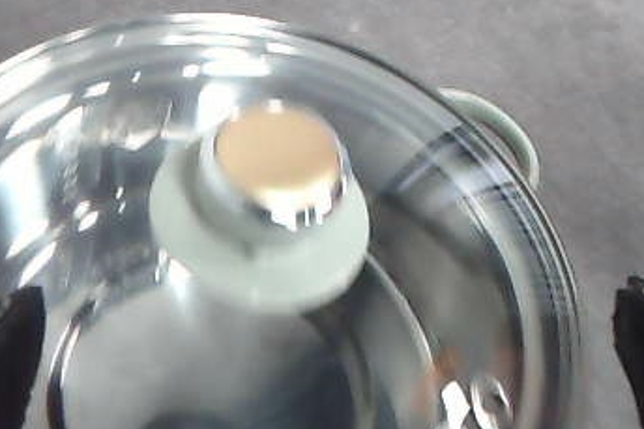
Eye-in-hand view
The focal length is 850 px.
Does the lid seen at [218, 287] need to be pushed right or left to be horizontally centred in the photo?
right

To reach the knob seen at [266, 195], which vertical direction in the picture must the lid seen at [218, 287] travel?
up

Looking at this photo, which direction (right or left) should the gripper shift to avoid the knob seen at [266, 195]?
right

